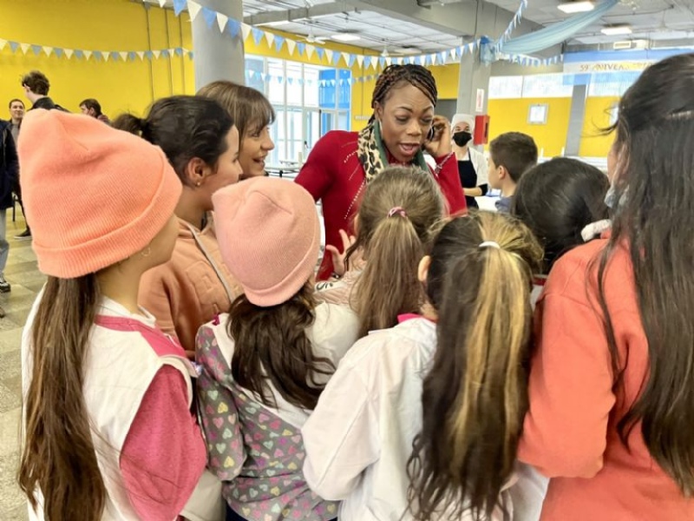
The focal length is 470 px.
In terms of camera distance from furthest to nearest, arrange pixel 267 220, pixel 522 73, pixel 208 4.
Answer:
pixel 522 73
pixel 208 4
pixel 267 220

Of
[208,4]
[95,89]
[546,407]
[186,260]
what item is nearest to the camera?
[546,407]

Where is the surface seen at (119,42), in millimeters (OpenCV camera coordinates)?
(-4135, -3946, 8555)

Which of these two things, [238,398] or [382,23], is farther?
[382,23]

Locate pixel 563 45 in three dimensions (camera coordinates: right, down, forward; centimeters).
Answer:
(550, -546, 1198)

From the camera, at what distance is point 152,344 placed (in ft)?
2.65

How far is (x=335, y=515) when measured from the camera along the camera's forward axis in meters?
0.99

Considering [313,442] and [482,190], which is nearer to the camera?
[313,442]

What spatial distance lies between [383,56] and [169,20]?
4.23 meters

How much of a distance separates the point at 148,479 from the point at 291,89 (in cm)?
1301

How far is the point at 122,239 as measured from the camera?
77 centimetres

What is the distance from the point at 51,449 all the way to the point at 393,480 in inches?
22.9

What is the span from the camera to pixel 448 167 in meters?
1.82

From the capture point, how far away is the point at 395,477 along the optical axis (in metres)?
0.85

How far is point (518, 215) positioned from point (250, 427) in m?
0.80

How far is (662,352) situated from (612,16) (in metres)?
10.5

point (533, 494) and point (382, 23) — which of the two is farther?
point (382, 23)

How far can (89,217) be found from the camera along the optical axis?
74cm

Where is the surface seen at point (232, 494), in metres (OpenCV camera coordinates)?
(-0.24, 0.49, 0.99)

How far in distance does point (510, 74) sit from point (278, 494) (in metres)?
14.3

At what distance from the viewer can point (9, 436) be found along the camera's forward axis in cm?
210

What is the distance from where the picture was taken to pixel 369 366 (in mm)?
816

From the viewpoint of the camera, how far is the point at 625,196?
73 centimetres
